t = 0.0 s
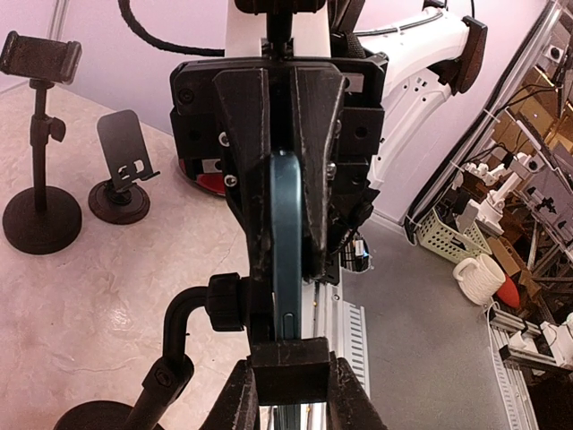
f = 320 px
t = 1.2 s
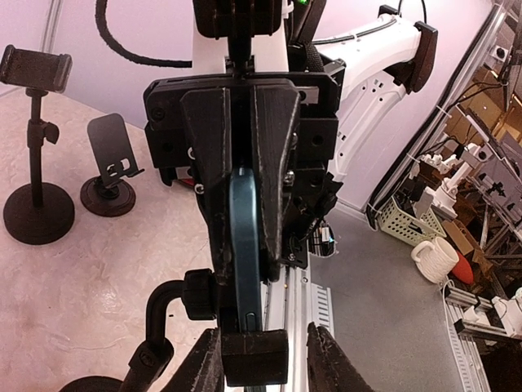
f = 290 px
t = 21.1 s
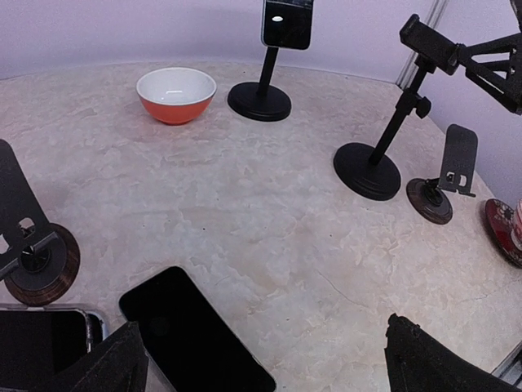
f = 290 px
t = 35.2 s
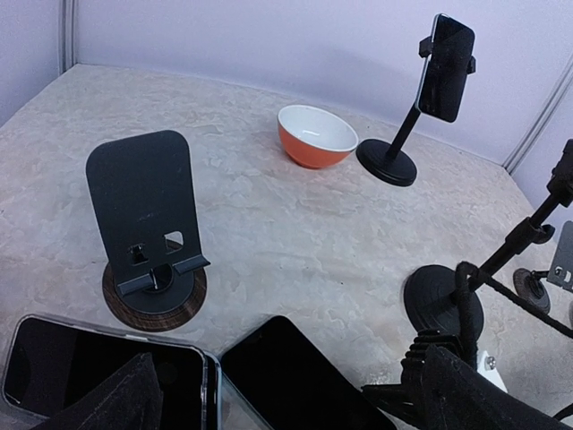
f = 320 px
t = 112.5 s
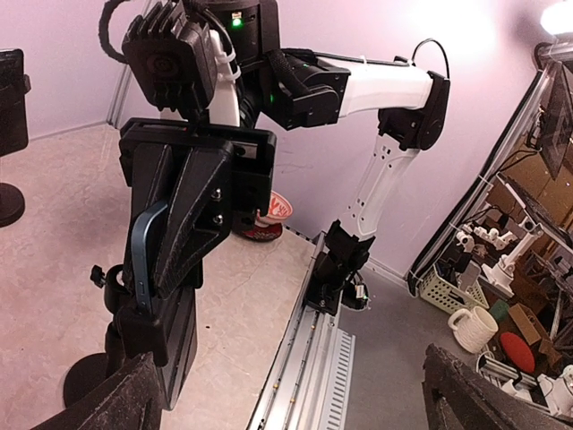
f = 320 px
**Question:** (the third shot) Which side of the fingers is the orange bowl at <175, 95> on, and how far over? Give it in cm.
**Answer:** 13.5cm to the left

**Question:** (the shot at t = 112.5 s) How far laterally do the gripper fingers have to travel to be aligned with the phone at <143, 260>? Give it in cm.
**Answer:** 6.6cm to the left

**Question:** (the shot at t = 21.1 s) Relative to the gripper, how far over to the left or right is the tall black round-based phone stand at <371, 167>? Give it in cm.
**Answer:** 16.5cm to the right

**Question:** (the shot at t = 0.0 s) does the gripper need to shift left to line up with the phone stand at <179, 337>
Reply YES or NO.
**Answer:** YES

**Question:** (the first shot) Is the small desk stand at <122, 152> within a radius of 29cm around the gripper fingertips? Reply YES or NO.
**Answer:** NO

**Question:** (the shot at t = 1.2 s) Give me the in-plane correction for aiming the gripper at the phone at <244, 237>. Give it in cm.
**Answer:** 0.6cm to the left / 4.0cm up

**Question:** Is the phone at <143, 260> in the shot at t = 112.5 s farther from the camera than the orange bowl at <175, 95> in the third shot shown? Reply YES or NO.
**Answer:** NO

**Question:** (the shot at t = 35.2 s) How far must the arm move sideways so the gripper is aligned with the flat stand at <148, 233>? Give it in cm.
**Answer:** 9.3cm to the left

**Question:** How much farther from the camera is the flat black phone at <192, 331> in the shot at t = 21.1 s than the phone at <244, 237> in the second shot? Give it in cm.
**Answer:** 13.9cm

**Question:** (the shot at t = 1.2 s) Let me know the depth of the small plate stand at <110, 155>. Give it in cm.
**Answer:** About 36.8cm

